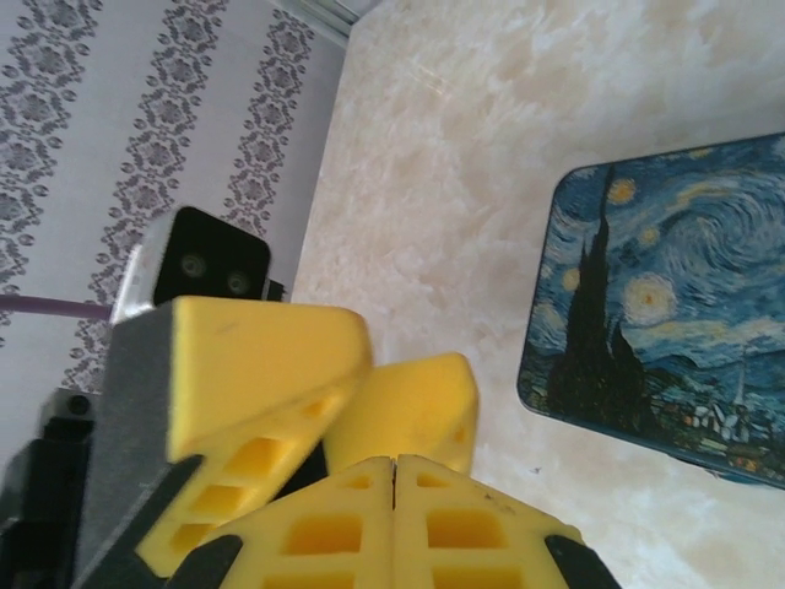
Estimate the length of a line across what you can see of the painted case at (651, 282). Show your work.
Real span ≈ 12.8 cm
Endpoints: (651, 157), (651, 447)
Span in pixels = 447 − 157 = 290 px
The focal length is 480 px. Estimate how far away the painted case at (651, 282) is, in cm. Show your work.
Distance = focal length × real span / span in pixels = 480 × 12.8 / 290 = 21.2 cm
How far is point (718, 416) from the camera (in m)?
0.18
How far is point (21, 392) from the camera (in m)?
0.55
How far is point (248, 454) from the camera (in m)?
0.09
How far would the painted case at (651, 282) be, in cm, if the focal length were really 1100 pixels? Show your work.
Distance = focal length × real span / span in pixels = 1100 × 12.8 / 290 = 48.6 cm
